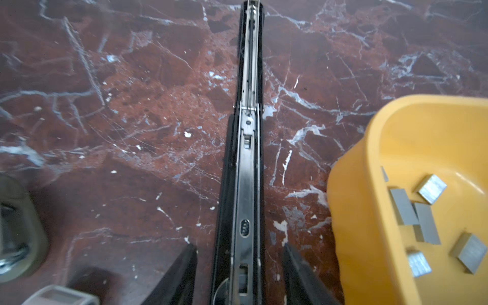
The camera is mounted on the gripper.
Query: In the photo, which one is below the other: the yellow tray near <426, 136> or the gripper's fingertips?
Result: the gripper's fingertips
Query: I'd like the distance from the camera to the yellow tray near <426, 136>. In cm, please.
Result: ~12.7 centimetres
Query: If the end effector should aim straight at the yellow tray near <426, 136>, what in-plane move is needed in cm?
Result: 14.1 centimetres right / 4.1 centimetres up
